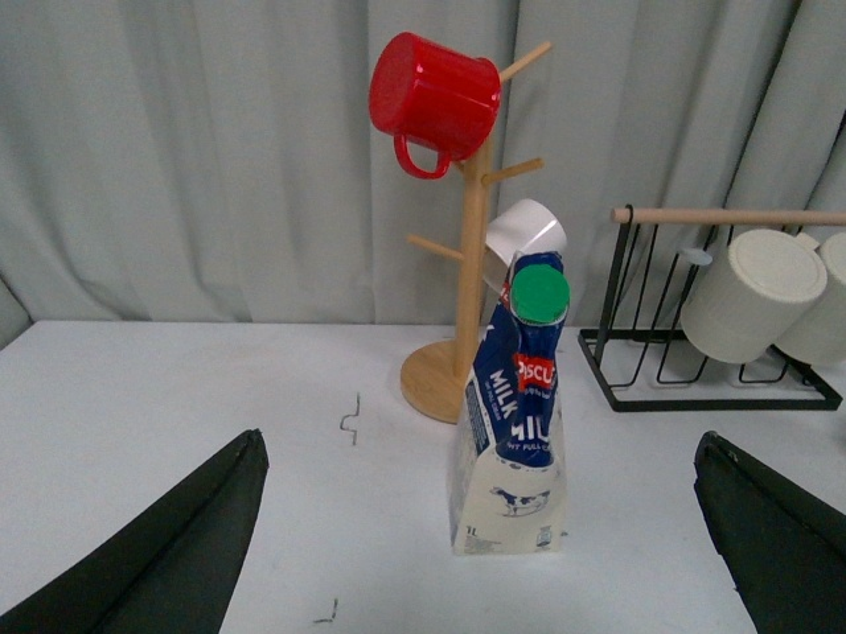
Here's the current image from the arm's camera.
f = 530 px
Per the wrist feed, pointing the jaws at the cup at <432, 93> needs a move up.
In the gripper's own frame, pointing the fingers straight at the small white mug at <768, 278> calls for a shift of 0.263 m right and 0.104 m down.
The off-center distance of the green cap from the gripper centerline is 0.047 m right.
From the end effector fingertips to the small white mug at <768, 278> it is 0.410 m.
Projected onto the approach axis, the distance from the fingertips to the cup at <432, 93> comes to 0.295 m.
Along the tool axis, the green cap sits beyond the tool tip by 0.153 m.
